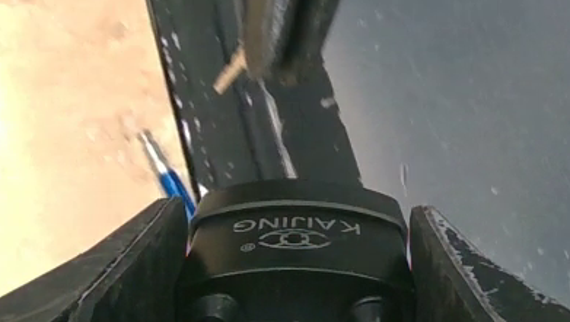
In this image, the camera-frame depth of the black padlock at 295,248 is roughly 14 centimeters.
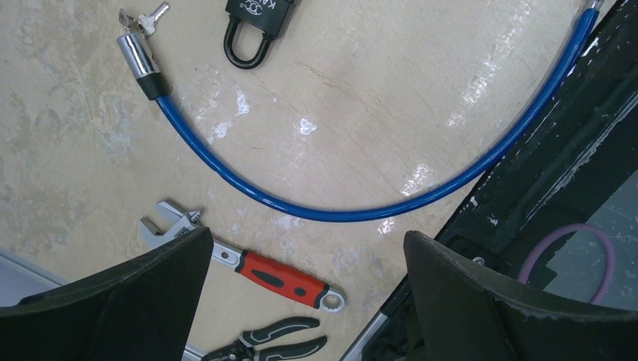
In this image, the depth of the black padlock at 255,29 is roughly 31 centimeters.
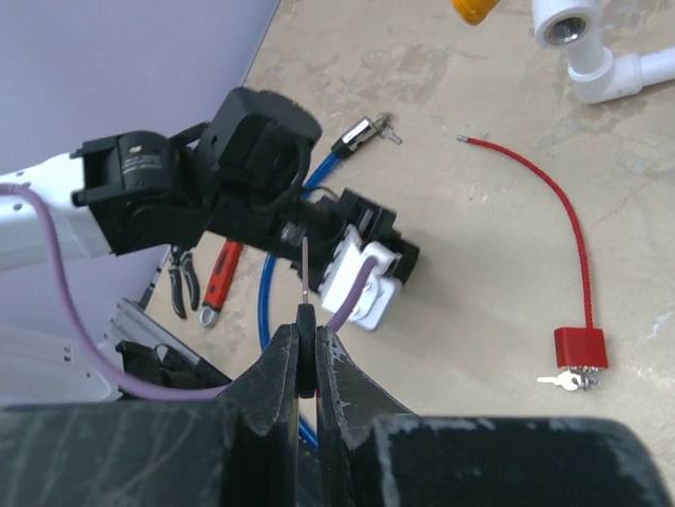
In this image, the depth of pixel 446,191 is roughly 50 centimeters.
